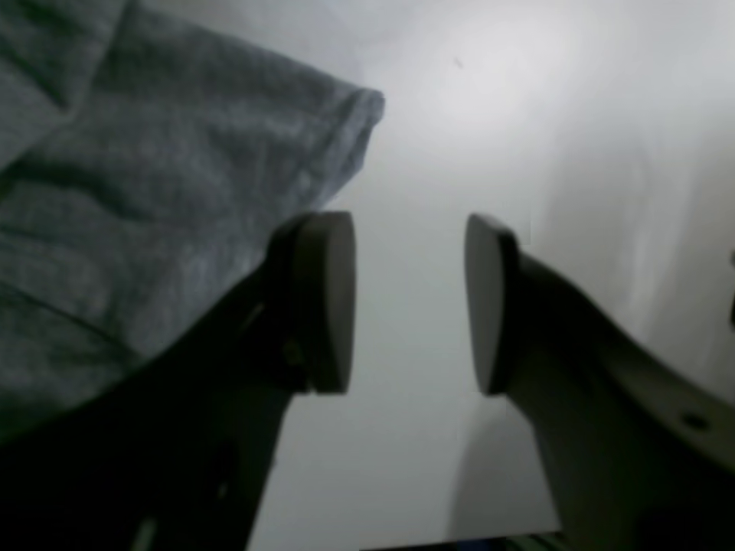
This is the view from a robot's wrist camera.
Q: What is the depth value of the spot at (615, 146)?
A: The depth is 326 millimeters.
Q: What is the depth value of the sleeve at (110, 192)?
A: The depth is 153 millimeters.
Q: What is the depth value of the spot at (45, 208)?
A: The depth is 146 millimeters.
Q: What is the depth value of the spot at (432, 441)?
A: The depth is 248 millimeters.
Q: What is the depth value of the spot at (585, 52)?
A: The depth is 299 millimeters.
